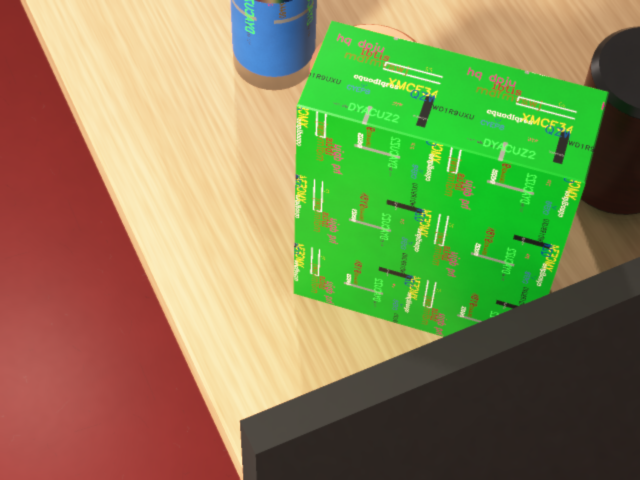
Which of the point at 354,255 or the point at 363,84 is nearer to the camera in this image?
the point at 363,84

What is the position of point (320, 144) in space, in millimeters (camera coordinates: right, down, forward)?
(0, -51, 739)

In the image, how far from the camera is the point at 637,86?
0.838 m

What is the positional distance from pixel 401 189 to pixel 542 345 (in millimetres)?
112

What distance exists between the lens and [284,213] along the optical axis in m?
0.915

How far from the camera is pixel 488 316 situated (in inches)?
32.71

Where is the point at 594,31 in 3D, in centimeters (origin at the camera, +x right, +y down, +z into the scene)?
(19.7, -15.0, 100.4)

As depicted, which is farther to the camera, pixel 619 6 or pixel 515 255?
pixel 619 6

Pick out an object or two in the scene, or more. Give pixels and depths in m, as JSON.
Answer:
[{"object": "box", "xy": [434, 180], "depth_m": 0.733}]

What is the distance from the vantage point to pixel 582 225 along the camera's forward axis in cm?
91.5

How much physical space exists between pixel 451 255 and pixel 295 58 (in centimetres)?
22.4

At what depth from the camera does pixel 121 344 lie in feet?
5.319

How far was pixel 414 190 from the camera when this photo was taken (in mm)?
747

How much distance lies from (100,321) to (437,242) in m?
0.919

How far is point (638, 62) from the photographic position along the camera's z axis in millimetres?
847

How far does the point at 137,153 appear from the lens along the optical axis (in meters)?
0.937

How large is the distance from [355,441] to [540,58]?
1.230 ft
